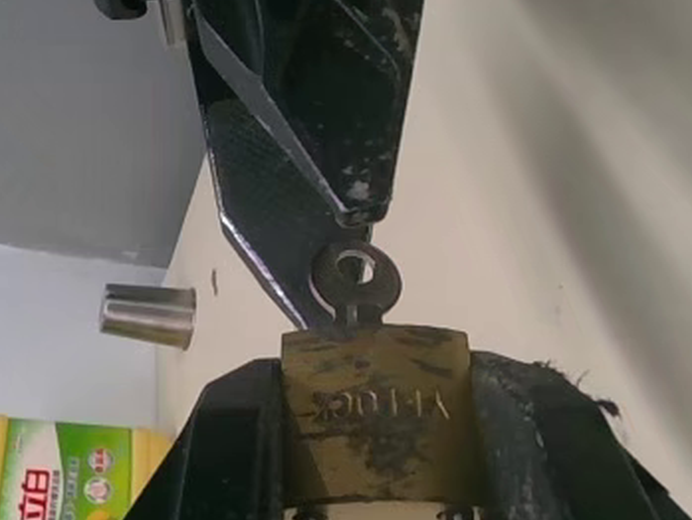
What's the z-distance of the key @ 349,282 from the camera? Approx. 0.107 m
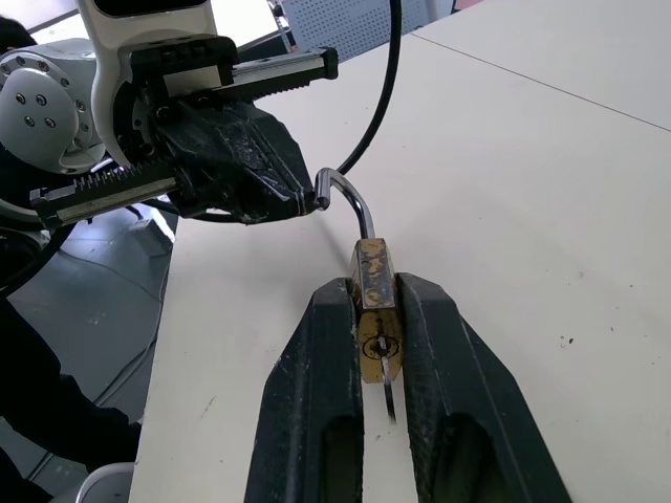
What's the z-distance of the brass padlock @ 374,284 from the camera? Approx. 0.091 m
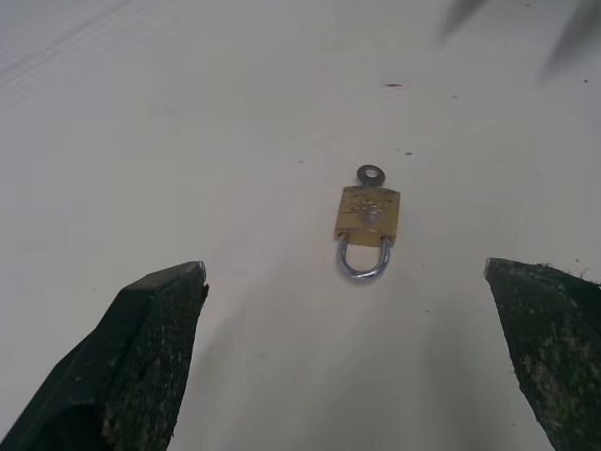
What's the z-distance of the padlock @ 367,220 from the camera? Approx. 0.154 m
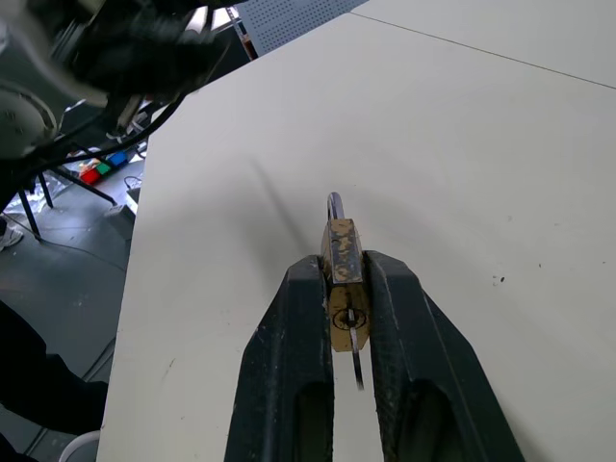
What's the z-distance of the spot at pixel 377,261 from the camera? Approx. 0.087 m
